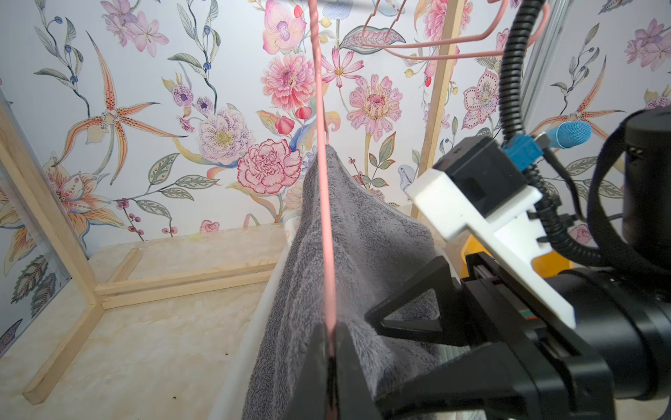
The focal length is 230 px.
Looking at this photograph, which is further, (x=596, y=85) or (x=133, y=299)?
(x=596, y=85)

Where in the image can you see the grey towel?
(362, 236)

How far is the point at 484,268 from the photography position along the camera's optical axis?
16.5 cm

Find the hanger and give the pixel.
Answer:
(322,182)

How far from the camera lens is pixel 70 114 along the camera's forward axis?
0.44 meters

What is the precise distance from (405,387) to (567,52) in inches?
35.20

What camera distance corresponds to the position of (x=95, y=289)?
383mm

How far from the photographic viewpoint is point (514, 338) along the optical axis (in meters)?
0.10

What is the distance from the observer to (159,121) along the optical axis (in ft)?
1.58

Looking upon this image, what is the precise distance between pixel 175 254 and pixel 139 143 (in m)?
0.23

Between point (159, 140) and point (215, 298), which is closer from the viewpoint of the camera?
point (215, 298)

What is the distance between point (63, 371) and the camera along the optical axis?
31.5 centimetres

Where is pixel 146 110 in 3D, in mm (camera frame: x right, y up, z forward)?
(-370, 176, 468)

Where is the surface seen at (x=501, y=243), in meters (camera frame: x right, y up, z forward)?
(0.078, -0.017, 0.109)

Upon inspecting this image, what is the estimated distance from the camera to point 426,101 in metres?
0.64

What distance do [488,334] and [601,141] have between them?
2.487ft

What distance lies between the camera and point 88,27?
0.40 metres

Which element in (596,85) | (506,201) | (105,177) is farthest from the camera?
(596,85)

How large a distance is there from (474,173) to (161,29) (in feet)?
1.87
